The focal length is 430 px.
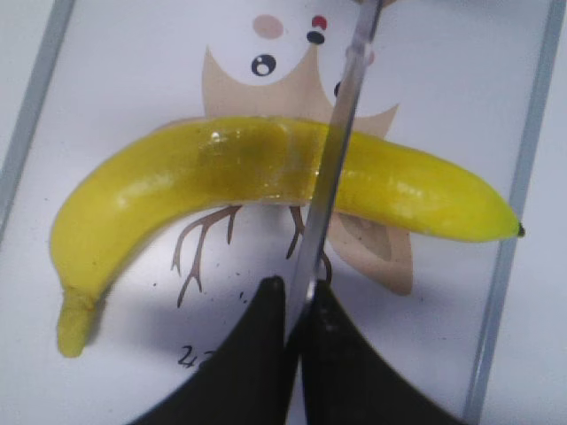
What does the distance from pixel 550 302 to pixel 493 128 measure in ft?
0.276

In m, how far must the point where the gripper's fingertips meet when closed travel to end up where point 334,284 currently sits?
0.066

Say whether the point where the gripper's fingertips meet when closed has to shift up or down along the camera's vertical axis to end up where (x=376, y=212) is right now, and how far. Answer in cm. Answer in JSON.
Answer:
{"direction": "up", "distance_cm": 2.8}

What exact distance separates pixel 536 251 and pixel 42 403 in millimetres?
218

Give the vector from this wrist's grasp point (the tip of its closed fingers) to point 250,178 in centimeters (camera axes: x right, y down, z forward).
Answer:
(-1.4, -4.0, 2.7)

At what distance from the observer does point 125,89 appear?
17.3 centimetres

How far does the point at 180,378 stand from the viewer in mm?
174

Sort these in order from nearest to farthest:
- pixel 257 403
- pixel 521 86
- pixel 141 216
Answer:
pixel 257 403 → pixel 141 216 → pixel 521 86

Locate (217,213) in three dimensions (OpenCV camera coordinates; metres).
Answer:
(-0.028, 0.006, 0.177)

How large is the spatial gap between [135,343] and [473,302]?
143mm

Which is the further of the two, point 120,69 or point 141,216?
point 120,69

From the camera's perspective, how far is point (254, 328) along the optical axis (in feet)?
0.298

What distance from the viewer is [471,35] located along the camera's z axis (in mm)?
192

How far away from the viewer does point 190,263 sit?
0.175 m

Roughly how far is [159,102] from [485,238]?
13.6 centimetres

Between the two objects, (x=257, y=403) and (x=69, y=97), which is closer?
(x=257, y=403)

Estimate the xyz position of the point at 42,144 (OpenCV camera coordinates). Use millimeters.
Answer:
(-94, -21, 170)

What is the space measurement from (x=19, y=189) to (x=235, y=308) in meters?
0.096

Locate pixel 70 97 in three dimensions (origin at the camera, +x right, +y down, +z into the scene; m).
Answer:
(-0.084, -0.040, 0.171)

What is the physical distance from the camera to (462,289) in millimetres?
190

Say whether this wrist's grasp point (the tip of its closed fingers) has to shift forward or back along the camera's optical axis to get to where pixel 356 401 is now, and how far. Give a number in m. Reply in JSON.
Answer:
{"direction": "back", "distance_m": 0.054}

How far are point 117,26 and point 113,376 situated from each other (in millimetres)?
138

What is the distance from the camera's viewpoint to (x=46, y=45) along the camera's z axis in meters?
0.169

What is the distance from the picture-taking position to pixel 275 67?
7.08 inches

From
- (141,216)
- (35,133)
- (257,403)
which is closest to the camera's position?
(257,403)

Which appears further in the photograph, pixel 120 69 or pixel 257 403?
pixel 120 69

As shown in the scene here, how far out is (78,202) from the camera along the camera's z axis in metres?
0.143
